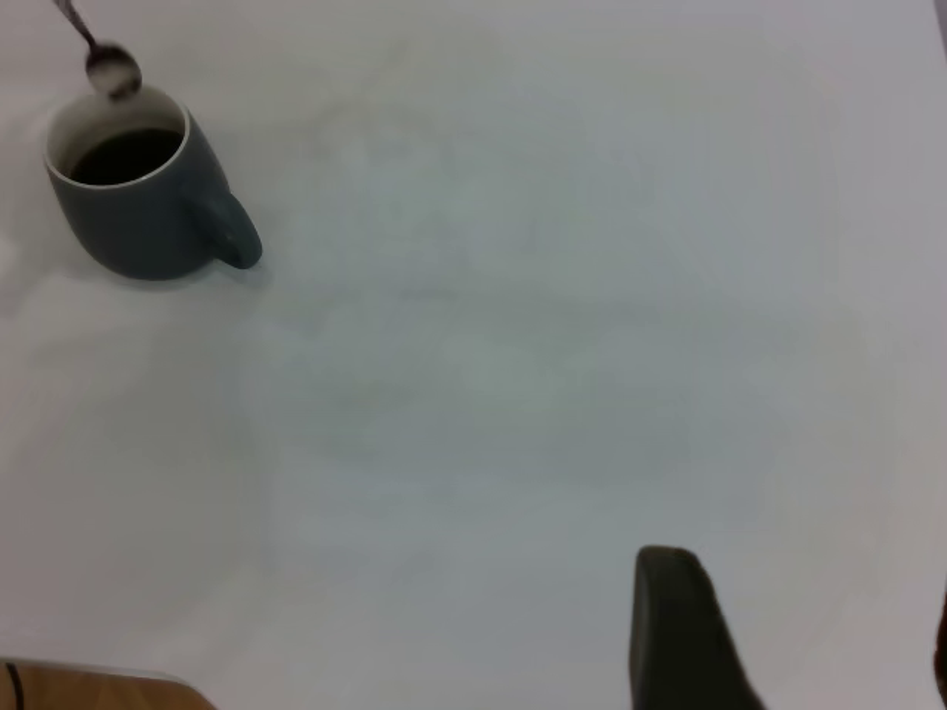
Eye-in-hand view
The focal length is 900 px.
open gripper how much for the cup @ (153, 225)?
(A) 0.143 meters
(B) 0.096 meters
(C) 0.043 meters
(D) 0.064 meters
B
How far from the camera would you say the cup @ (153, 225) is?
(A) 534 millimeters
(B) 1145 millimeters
A
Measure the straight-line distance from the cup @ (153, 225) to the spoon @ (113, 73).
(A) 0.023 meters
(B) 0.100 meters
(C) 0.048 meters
B
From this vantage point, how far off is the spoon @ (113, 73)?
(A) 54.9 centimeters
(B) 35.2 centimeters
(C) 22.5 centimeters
A
